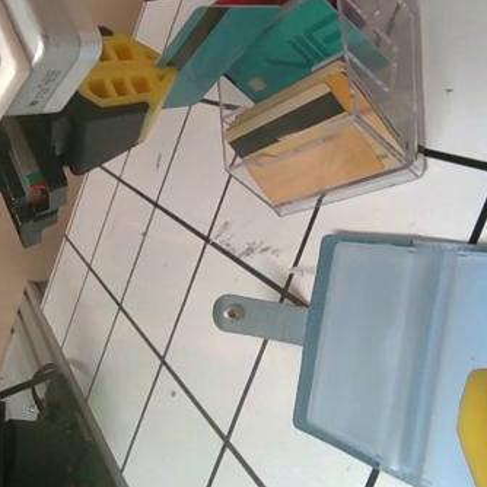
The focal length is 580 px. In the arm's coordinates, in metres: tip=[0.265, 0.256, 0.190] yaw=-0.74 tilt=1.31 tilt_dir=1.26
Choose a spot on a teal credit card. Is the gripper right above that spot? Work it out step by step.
Teal credit card: pixel (302, 40)
Where the gripper would land: right of the picture
Offset right in the picture ≈ -0.051 m
Offset up in the picture ≈ 0.212 m
Picture right, in the arm's axes = (cos(yaw), sin(yaw)) = (cos(-0.74), sin(-0.74)) = (0.738, -0.674)
Picture up, in the arm's axes = (-sin(yaw), cos(yaw)) = (0.674, 0.738)
Move = offset right × picture right + offset up × picture up = -0.051 × (0.738, -0.674) + 0.212 × (0.674, 0.738) = (0.105, 0.191) m
Goal = tip + move = (0.265, 0.256) + (0.105, 0.191) = (0.370, 0.447) m
Length of the move = √(0.105² + 0.191²) = 0.218 m
Lined up (within 0.02 m)? 0.218 ≥ 0.02, so no
